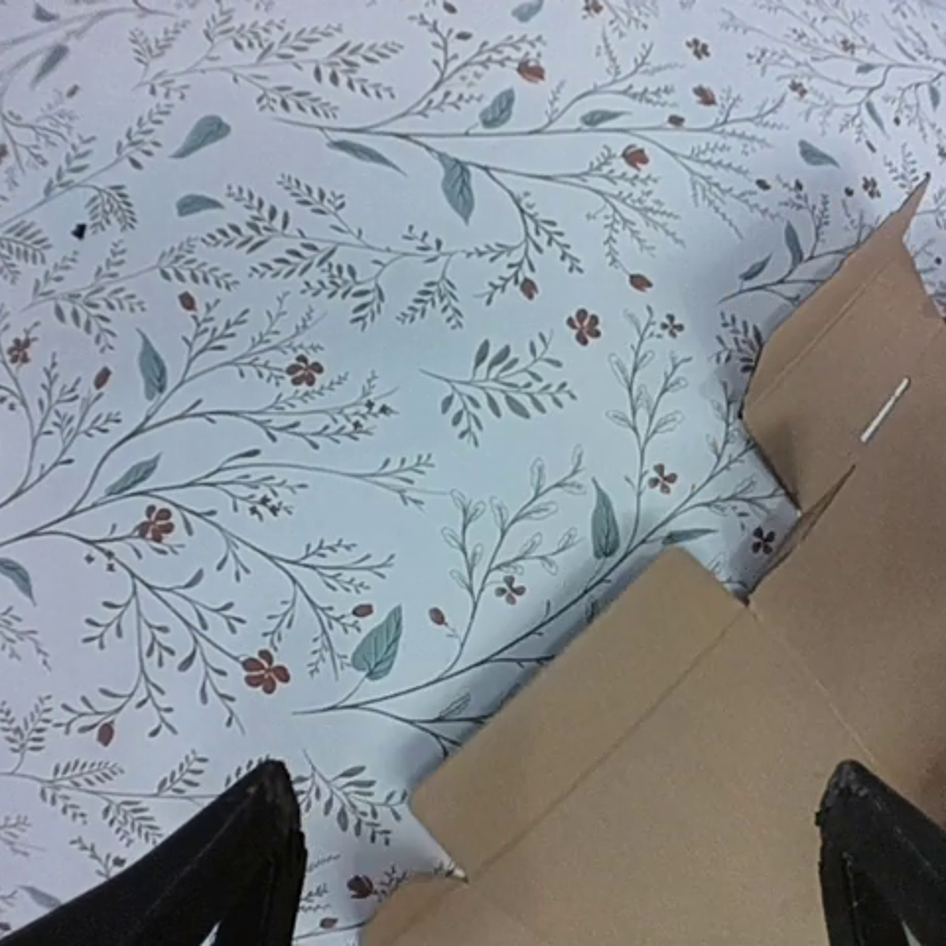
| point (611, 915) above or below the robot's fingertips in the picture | below |
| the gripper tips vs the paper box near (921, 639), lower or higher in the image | lower |
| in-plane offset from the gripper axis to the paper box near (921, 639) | right: 20.7 centimeters / down: 14.7 centimeters |
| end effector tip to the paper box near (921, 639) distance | 32.5 centimeters |
